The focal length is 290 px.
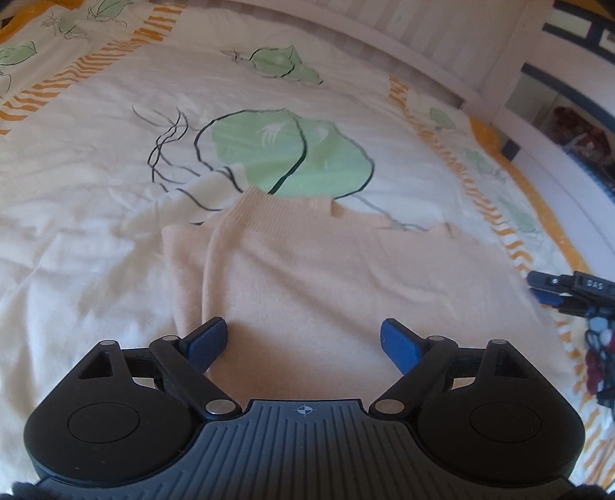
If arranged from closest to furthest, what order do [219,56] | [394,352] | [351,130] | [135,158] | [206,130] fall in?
[394,352], [135,158], [206,130], [351,130], [219,56]

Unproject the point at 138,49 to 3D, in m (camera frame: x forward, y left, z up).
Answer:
(0.434, 0.371, 0.466)

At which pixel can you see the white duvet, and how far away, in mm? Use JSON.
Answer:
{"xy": [115, 154], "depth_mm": 217}

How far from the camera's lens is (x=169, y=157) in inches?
9.55

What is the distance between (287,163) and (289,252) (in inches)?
5.43

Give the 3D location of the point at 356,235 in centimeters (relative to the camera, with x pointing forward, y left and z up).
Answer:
(24.5, -4.6, 1.9)

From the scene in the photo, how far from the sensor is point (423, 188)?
0.384 metres

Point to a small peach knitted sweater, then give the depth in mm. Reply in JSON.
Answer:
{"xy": [308, 269], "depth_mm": 195}

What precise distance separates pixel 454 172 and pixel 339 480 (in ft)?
2.113

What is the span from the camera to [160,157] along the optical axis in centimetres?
23.7

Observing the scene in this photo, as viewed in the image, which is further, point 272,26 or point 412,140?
point 272,26

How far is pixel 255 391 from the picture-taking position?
0.412ft

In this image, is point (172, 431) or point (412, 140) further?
point (412, 140)

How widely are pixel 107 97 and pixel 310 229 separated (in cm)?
34.6

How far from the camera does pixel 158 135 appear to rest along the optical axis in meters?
0.263

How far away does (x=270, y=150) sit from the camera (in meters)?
0.314

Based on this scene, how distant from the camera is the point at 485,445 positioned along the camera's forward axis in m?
0.041

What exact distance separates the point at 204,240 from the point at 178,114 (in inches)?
9.32

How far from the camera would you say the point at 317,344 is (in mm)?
157
